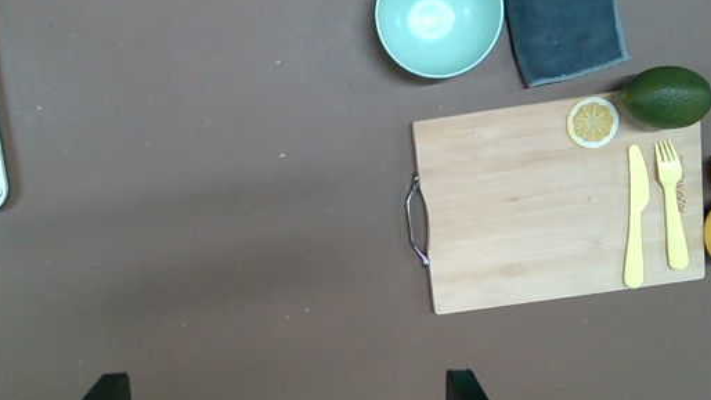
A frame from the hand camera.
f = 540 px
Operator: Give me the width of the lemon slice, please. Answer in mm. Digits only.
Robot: 59
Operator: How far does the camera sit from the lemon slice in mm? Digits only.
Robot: 612
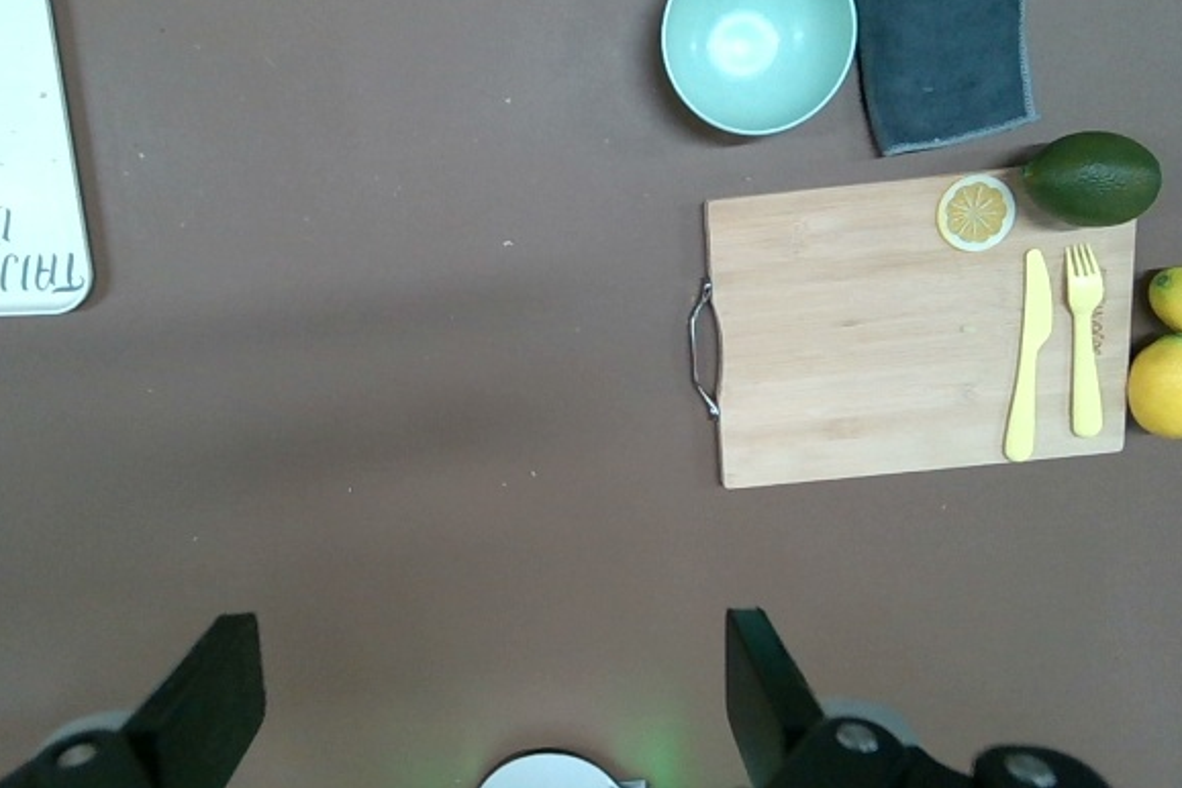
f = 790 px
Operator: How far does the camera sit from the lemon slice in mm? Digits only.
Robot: 602
